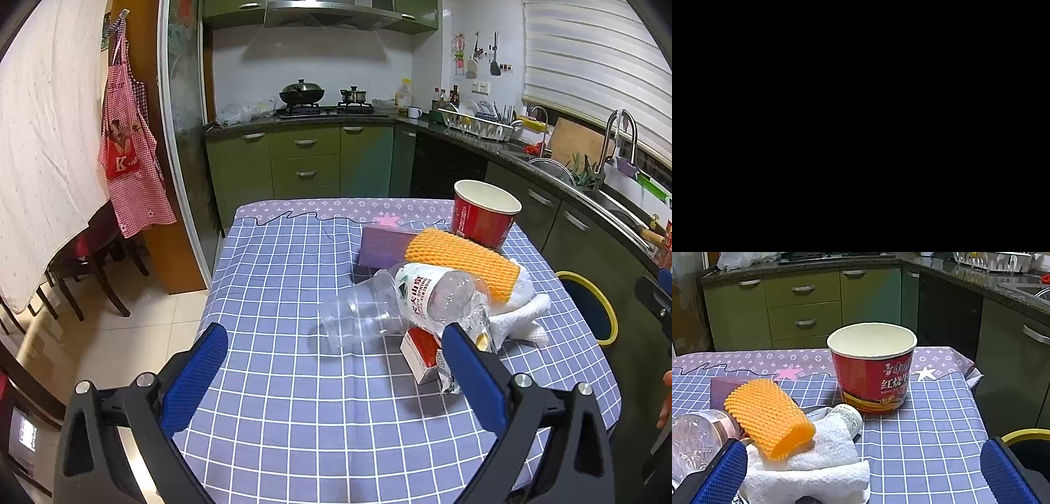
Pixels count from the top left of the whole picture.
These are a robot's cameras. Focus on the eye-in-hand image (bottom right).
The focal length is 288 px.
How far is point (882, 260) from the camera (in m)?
1.709
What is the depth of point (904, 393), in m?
0.444
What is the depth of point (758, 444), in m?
0.267
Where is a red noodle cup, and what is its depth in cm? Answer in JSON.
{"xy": [872, 373], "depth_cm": 39.2}
